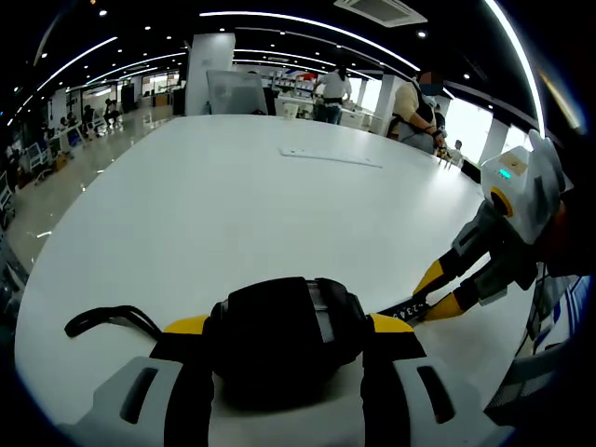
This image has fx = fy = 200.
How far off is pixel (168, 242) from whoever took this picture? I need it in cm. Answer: 19.4 centimetres
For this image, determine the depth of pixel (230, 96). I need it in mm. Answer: 875 millimetres
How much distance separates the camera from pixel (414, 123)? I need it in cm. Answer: 105.5 centimetres
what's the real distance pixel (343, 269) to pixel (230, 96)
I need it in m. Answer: 1.099 metres
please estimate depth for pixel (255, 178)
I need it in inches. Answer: 13.3 inches
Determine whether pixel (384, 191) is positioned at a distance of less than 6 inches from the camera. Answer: No
